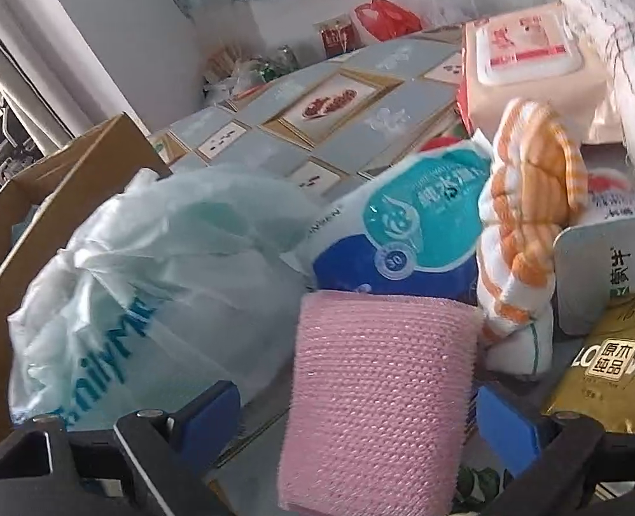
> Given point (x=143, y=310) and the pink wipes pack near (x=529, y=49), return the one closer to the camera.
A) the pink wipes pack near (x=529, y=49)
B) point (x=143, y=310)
B
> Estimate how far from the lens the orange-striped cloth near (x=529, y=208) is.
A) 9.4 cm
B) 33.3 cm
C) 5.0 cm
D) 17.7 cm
D
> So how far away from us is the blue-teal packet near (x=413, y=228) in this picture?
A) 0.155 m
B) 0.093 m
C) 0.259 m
C
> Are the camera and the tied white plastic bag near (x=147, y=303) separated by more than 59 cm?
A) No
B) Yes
A
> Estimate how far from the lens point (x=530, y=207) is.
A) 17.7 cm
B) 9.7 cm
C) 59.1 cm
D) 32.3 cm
A
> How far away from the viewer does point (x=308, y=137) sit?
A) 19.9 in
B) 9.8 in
A
